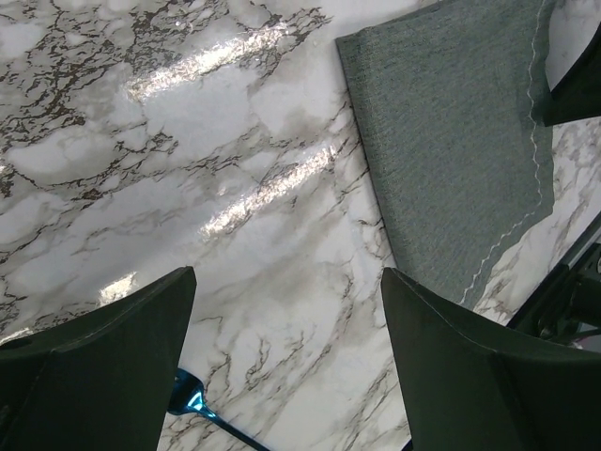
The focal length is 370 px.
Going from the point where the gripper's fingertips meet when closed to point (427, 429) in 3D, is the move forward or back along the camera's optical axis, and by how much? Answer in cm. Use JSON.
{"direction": "back", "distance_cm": 5.1}

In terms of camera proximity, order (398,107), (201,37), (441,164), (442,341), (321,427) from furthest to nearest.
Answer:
(441,164), (321,427), (398,107), (201,37), (442,341)

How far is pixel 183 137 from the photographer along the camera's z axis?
0.189m

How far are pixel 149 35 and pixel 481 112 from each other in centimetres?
28.2

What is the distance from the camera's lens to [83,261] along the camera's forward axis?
174 millimetres

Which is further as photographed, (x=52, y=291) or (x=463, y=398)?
(x=52, y=291)

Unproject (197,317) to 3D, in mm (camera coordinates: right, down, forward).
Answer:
(-61, 50, 212)

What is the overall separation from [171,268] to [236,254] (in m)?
0.038

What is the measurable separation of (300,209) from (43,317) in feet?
0.486

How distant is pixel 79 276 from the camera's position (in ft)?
0.570

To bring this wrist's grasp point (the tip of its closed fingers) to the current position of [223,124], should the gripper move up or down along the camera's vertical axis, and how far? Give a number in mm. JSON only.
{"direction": "up", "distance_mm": 76}

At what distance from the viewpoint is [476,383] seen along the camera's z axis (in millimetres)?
70

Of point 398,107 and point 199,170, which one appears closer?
point 199,170

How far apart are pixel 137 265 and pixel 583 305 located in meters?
0.564

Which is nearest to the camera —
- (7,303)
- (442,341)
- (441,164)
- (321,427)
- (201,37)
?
(442,341)

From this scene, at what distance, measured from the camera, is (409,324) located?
0.113m

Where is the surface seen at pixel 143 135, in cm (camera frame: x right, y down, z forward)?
(-7.8, -4.6, 17.8)

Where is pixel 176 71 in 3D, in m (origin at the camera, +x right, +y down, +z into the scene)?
(-0.063, -0.078, 0.181)

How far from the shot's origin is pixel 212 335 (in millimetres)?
220

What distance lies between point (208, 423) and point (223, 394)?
0.020 metres

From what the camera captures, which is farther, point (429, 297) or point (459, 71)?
point (459, 71)

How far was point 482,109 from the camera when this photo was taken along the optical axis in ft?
1.082

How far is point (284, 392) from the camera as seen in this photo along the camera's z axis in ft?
0.853

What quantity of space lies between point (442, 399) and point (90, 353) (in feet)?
0.265

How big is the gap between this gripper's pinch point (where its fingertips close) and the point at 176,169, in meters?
0.087

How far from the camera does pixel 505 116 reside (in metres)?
0.351

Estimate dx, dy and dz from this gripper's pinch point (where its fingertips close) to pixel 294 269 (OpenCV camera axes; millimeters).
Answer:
(1, 7, 96)
